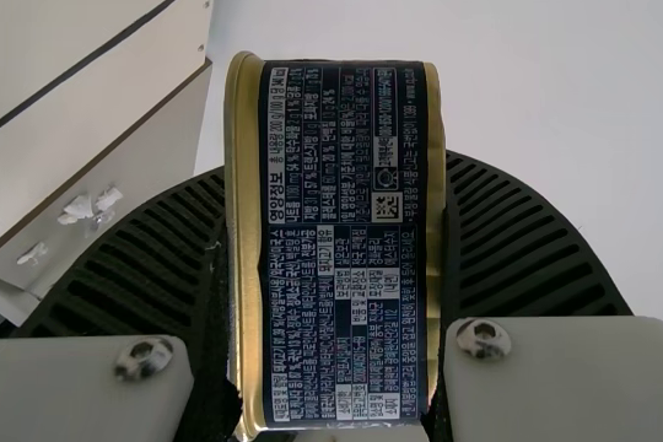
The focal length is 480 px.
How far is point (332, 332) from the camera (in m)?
0.106
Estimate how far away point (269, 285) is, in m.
0.104
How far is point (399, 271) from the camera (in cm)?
10.6
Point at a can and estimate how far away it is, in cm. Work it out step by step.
Location: (334, 141)
Edge pixels: (333, 61), (339, 426)
Apparent size = √((339 - 333)² + (426 - 61)²) = 365 px
True size ≈ 8.2 cm
Depth = focal length · true size / apparent size = 480 · 8.2 / 365 = 10.8 cm
